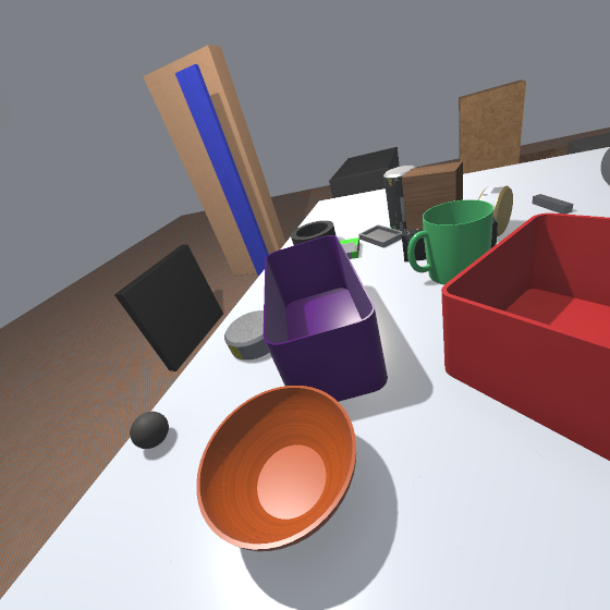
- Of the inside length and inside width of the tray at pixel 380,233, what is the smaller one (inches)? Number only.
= 1.8
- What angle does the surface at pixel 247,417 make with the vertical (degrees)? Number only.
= 24
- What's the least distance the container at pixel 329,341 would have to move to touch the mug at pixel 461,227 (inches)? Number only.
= 3.7
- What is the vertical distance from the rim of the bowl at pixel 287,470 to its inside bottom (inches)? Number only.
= 1.9
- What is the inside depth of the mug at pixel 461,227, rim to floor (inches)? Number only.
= 3.7
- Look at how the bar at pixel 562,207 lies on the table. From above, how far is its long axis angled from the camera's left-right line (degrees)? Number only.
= 84
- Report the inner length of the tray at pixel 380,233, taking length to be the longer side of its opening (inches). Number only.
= 3.0
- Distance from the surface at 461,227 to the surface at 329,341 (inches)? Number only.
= 10.1
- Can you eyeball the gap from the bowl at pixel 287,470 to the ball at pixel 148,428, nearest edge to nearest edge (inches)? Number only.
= 4.2
